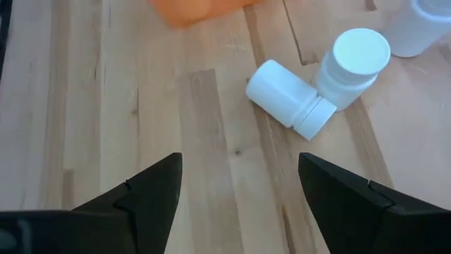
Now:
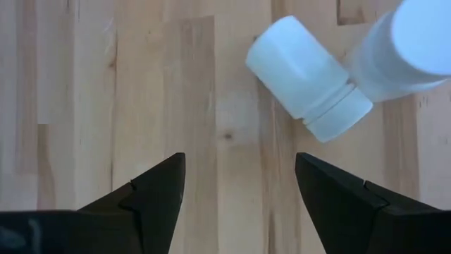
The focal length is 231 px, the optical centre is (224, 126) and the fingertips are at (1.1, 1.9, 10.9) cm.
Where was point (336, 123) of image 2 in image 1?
[315, 122]
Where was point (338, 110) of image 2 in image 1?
[315, 113]
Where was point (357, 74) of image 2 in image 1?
[322, 89]
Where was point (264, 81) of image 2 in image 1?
[260, 103]
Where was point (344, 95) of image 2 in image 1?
[317, 103]
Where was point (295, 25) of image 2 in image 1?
[276, 64]
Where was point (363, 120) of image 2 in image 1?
[333, 118]
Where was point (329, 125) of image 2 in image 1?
[311, 125]
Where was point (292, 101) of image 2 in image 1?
[282, 113]
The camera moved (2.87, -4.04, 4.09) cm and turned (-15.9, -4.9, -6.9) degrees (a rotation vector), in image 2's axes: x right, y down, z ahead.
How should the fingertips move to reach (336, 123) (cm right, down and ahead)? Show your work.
Match in image 1: (315, 122)
Lens distortion: small
Without the rotation = (315, 122) rotated by (15.9, 4.9, 6.9) degrees = (347, 68)
Disparity in y = 68 − 123 = -55 px
Pixels from centre = 68 − 126 = -58 px
Depth = (focal length × move down − pixels from centre × move ahead) ÷ disparity = (231 × (-4.04) − (-58) × 4.09) ÷ (-55) = (-933.24 − (-237.22)) ÷ (-55) = -696.02 ÷ (-55) = 12.7 cm
Right of the camera = (x − centre x) × depth ÷ focal length = (336 − 224) × 12.7 ÷ 231 = 6.2 cm
Down from the camera = (y − centre y) × depth ÷ focal length = (123 − 126) × 12.7 ÷ 231 = -0.2 cm
Offset = (right, down, depth) − fingertips = (6.2, -0.2, 12.7) − (1.1, 1.9, 10.9) = (5.1, -2.1, 1.8) cm
Between the fingers? no
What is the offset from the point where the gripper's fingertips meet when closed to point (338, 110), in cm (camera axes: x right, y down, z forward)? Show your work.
Match in image 1: (315, 113)
Lens distortion: small
Without the rotation = (315, 113) rotated by (15.9, 4.9, 6.9) degrees = (349, 58)
Disparity in y = 58 − 110 = -52 px
Pixels from centre = 58 − 126 = -68 px
Depth = (focal length × move down − pixels from centre × move ahead) ÷ disparity = (231 × (-4.04) − (-68) × 4.09) ÷ (-52) = (-933.24 − (-278.12)) ÷ (-52) = -655.12 ÷ (-52) = 12.6 cm
Right of the camera = (x − centre x) × depth ÷ focal length = (338 − 224) × 12.6 ÷ 231 = 6.2 cm
Down from the camera = (y − centre y) × depth ÷ focal length = (110 − 126) × 12.6 ÷ 231 = -0.9 cm
Offset = (right, down, depth) − fingertips = (6.2, -0.9, 12.6) − (1.1, 1.9, 10.9) = (5.1, -2.8, 1.7) cm
Between the fingers? no
